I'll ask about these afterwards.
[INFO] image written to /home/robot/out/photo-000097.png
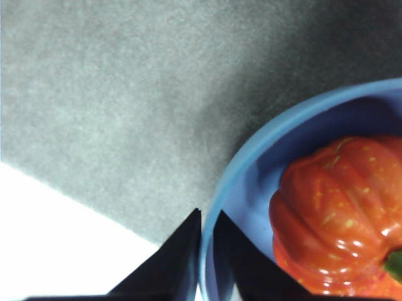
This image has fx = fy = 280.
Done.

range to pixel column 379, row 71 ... 14 cm
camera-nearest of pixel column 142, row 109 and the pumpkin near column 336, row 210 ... the pumpkin near column 336, row 210
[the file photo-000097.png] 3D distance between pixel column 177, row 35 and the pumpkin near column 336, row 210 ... 10 cm
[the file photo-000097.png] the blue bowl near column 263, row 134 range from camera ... 9 cm
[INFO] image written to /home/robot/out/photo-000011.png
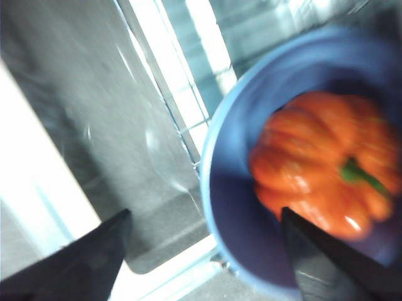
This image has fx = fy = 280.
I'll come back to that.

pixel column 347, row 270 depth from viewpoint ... 8 cm
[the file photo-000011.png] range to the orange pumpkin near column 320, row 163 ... 17 cm
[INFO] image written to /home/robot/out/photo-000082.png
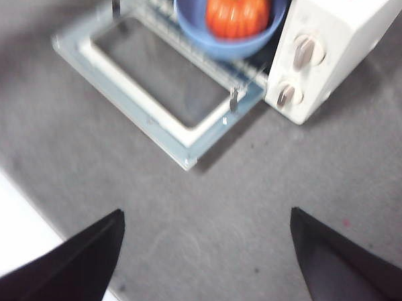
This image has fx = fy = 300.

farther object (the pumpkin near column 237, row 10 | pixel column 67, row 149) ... pixel column 67, row 149
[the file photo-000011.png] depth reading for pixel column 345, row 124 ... 17 cm
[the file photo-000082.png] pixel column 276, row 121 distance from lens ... 45 cm
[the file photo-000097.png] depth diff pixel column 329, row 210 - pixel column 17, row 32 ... -3 cm
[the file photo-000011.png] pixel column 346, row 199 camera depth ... 17 cm
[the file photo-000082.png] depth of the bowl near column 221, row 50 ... 36 cm
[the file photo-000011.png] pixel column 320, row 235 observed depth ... 10 cm
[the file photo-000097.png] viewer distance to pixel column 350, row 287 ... 10 cm
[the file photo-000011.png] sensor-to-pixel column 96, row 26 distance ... 21 cm
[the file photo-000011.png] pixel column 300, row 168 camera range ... 17 cm
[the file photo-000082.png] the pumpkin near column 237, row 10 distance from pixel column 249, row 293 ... 33 cm
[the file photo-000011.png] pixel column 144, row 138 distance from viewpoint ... 24 cm
